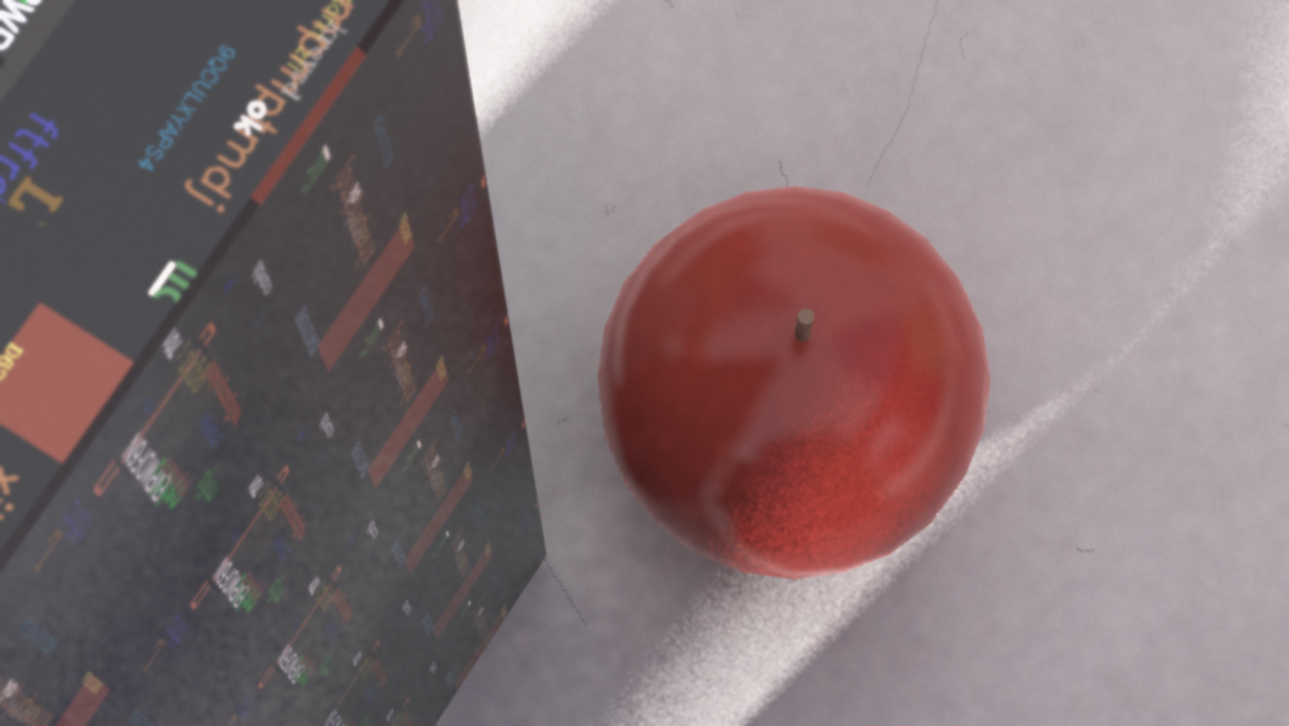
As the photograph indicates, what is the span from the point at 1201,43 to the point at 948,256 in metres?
0.06

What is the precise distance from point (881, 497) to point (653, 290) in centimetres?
5.0

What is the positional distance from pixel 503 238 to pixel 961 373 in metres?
0.10

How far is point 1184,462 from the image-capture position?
510 millimetres

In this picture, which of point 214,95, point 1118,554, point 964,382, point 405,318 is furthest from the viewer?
point 1118,554

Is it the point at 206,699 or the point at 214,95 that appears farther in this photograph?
the point at 206,699

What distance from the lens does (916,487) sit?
1.516ft

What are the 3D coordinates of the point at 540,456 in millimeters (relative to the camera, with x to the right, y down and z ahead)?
(-18, 17, 510)

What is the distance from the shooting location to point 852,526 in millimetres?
461

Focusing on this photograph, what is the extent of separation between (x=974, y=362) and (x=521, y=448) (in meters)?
0.09

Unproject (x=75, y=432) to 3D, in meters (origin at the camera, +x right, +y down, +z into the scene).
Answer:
(-0.046, 0.006, 0.233)

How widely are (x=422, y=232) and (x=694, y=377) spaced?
165mm

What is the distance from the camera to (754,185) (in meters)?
0.52

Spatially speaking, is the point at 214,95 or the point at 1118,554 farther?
the point at 1118,554

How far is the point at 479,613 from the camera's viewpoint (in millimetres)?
471

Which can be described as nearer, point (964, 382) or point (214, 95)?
point (214, 95)

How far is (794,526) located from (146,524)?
8.24 inches

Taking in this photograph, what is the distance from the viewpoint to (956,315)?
1.528 feet

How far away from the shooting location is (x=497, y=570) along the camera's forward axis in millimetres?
464

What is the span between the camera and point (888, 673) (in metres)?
0.50

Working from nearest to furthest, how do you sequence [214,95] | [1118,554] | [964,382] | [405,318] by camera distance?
[214,95] < [405,318] < [964,382] < [1118,554]

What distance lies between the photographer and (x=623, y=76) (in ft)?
1.73

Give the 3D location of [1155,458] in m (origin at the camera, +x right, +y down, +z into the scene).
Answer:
(0.090, 0.017, 0.510)
